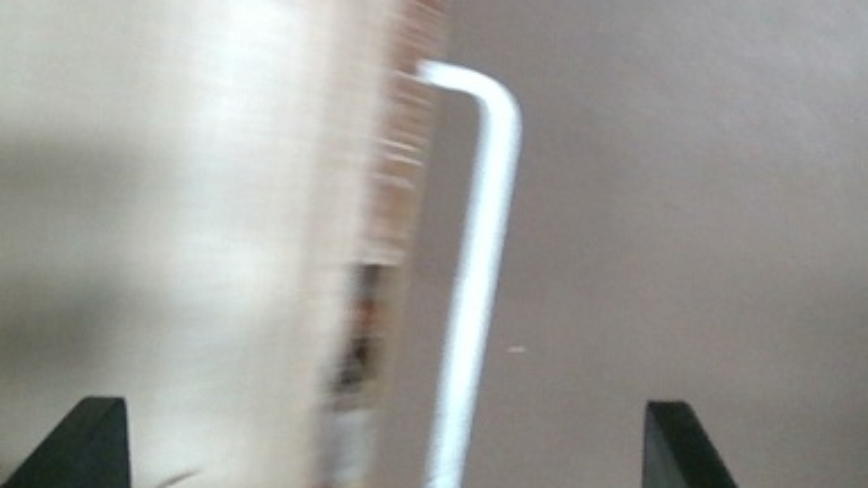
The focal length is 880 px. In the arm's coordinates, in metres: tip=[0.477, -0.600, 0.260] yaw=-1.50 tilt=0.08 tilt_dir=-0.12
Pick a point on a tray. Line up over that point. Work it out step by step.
Tray: pixel (141, 129)
Spot straight below the gripper: (413, 240)
Gap right in the image ≈ -0.080 m
Gap up in the image ≈ 0.059 m
Image right, in the arm's axes = (cos(yaw), sin(yaw)) = (cos(-1.50), sin(-1.50)) = (0.071, -0.997)
Image up, in the arm's axes = (-sin(yaw), cos(yaw)) = (0.997, 0.071)
Move = gap right · image right + gap up · image up = -0.080 · (0.071, -0.997) + 0.059 · (0.997, 0.071) = (0.053, 0.084) m
Goal = tip + move = (0.477, -0.600) + (0.053, 0.084) = (0.530, -0.516) m
Distance to move = √(0.053² + 0.084²) = 0.099 m
Lined up before the move (within 0.02 m)? 0.099 ≥ 0.02, so no
